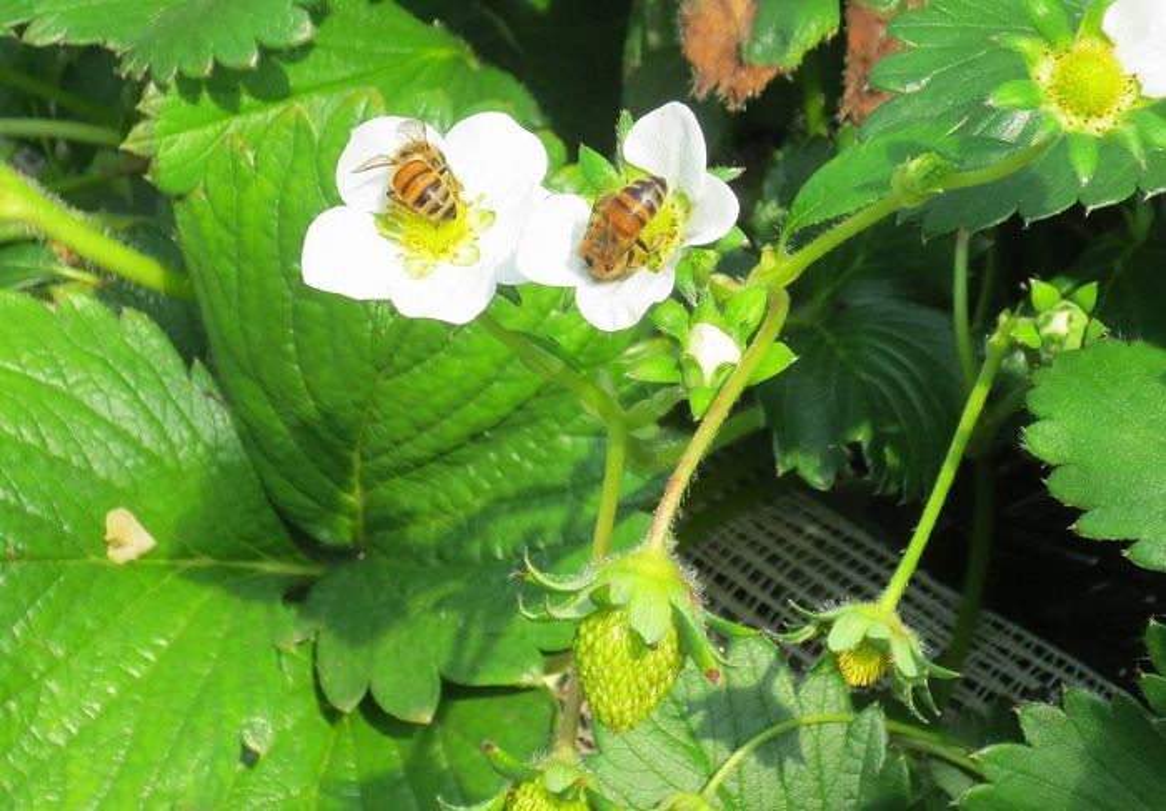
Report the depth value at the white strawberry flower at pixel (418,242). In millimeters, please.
266 millimeters

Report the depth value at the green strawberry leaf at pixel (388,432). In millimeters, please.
323 millimeters

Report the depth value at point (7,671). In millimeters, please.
306 millimeters

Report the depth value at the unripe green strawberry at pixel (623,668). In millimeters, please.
250 millimeters

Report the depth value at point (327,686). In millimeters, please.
315 millimeters

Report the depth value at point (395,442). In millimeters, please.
325 millimeters

